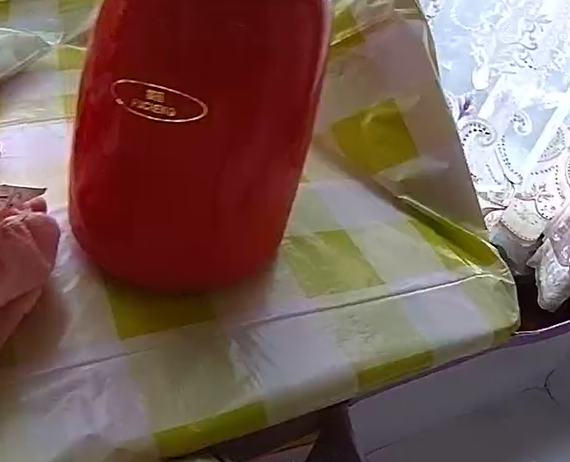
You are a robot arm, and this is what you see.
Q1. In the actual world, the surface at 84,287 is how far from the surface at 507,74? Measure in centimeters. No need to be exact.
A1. roughly 92 cm

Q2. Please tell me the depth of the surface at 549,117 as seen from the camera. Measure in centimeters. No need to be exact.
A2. I'd say 107 cm.

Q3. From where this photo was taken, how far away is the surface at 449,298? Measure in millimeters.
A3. 348 mm, roughly.

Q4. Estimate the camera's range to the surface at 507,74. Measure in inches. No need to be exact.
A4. Around 38 in.

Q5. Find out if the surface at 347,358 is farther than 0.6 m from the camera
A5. no

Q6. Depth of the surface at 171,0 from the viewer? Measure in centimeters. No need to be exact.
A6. 21 cm.

